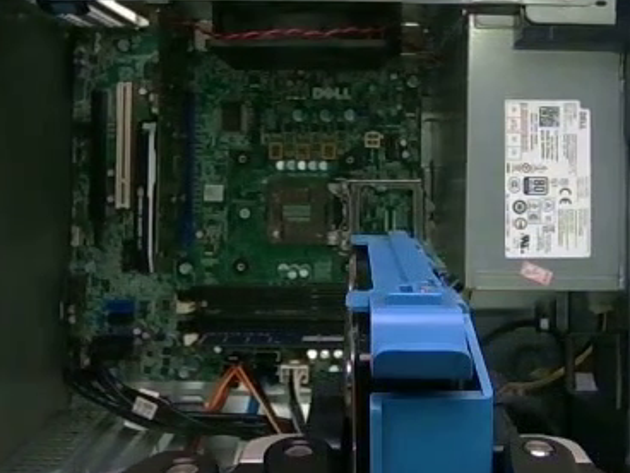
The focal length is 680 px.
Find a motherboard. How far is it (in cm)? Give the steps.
Location: (226, 182)
Endpoints: (73, 198), (426, 208)
Size in the image = sqrt((426 - 73)**2 + (208 - 198)**2) = 353 px
Actual size ~ 24.3 cm
Distance = focal length * actual size / size in the image = 680 * 24.3 / 353 = 46.8 cm
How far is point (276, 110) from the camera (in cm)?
47.3
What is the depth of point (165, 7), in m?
0.355
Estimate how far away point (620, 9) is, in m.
0.329
